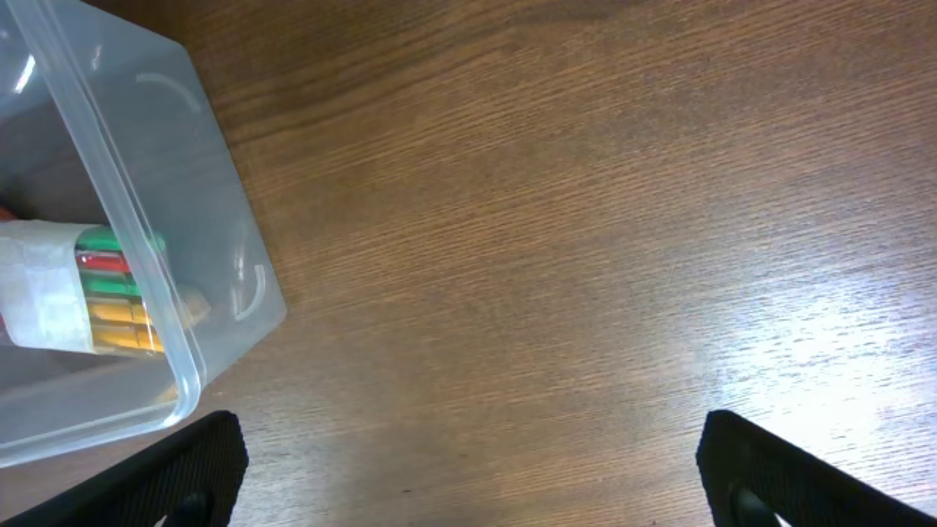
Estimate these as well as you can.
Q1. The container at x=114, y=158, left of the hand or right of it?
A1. left

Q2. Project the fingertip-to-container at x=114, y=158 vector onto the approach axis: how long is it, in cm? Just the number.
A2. 10.3

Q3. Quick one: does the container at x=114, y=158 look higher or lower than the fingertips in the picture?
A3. higher

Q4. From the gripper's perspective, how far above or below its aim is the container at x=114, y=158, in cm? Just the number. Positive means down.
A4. -3.3

